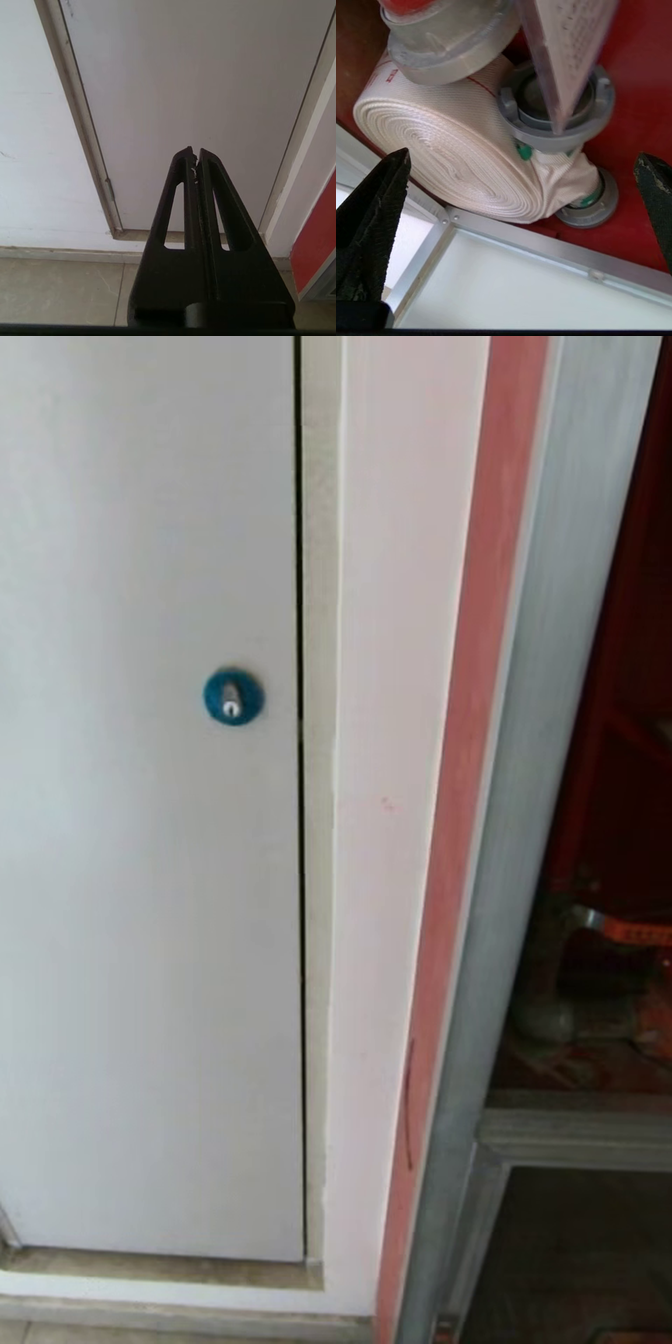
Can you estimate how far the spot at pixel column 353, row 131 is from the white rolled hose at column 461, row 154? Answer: 12.8 cm.
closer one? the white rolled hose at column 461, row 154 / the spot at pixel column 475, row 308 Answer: The white rolled hose at column 461, row 154.
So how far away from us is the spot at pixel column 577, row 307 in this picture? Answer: 40.5 cm.
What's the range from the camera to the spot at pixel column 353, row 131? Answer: 34.1 cm.
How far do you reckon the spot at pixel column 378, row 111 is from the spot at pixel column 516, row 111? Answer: 13.2 cm.
